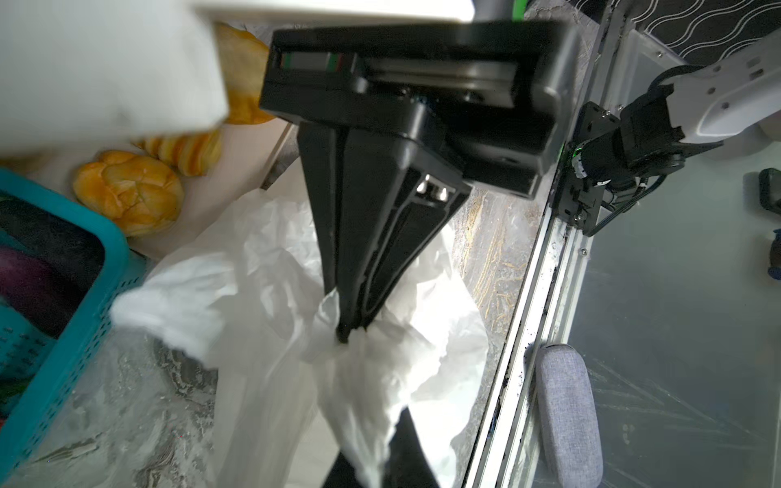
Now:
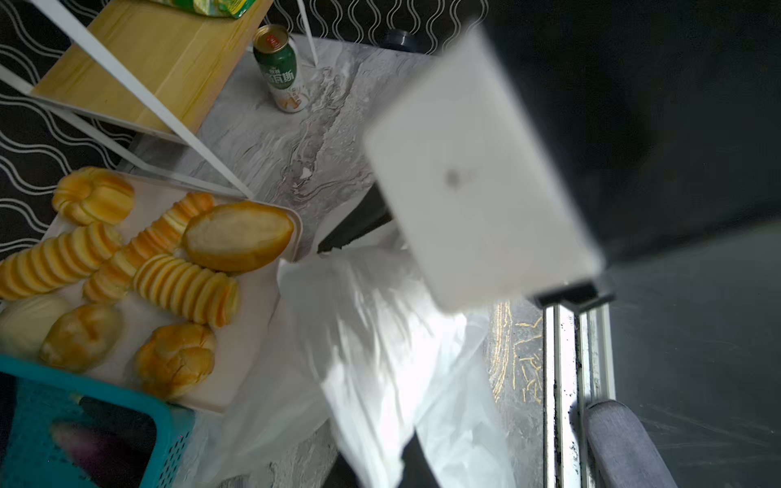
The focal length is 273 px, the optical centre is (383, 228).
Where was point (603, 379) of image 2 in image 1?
[562, 328]
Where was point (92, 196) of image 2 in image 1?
out of view
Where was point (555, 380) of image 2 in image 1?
[521, 320]
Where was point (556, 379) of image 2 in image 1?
[522, 319]
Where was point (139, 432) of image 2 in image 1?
[74, 262]
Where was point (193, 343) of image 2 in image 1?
[156, 180]
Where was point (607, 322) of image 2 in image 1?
[580, 282]
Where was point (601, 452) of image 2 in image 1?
[547, 382]
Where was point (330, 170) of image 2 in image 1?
hidden
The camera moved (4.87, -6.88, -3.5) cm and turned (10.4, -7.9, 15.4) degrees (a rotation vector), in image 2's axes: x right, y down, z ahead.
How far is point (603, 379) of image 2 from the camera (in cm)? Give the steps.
Match in image 1: (562, 328)
Lens distortion: small, but non-square pixels can throw off triangulation
Estimated depth ≈ 36.3 cm
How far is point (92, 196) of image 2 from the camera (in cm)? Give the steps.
Match in image 1: out of view, so can't triangulate
Estimated depth ≈ 39.7 cm
